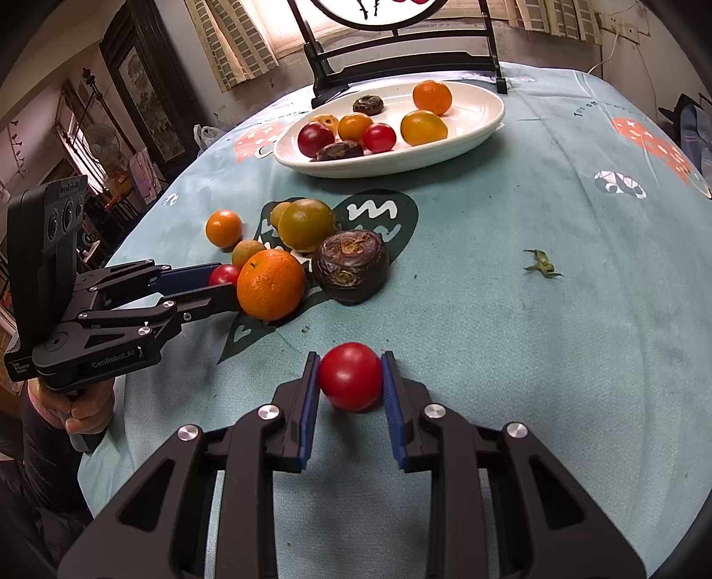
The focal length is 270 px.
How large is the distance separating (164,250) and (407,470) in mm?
359

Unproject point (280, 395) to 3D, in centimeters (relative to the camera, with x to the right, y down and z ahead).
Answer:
(-2.5, 3.7, 8.9)

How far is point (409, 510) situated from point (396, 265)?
0.132m

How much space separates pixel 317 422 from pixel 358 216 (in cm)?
14.4

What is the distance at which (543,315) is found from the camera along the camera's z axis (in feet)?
0.363

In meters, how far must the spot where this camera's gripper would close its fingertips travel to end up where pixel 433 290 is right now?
0.058

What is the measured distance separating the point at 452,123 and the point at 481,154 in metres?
0.070

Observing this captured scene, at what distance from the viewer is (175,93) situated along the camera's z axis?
1012 mm

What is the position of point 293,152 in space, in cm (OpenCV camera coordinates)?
(-6.7, -15.6, 27.7)

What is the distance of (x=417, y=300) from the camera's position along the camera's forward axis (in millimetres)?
143

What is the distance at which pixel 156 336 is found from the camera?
112 mm

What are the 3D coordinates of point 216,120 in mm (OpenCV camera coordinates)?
(-845, -1057, 1304)

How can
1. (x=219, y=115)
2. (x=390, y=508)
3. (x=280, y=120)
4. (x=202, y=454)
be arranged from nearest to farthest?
(x=202, y=454), (x=390, y=508), (x=280, y=120), (x=219, y=115)

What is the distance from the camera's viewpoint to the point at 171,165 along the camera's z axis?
1.428 meters

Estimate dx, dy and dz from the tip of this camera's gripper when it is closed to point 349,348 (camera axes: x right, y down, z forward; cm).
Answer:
(-0.2, -1.2, -1.3)

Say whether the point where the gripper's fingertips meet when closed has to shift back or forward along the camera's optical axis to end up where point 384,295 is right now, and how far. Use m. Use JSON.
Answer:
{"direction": "forward", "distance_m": 0.024}

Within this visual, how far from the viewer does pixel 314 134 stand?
0.242 m

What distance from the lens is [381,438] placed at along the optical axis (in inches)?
4.20

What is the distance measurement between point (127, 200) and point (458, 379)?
3.374 metres

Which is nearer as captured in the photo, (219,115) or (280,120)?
(280,120)

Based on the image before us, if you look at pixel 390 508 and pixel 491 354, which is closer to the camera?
pixel 390 508

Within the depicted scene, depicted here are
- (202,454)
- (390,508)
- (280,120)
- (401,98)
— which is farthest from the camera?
(280,120)

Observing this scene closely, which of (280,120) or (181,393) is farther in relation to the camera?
(280,120)

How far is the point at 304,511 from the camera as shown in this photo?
0.093m

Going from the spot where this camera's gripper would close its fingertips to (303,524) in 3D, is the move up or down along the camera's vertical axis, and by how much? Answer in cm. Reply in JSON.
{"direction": "down", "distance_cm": 6.8}

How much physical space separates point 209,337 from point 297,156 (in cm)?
21.2

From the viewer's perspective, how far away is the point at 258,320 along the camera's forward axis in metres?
0.169
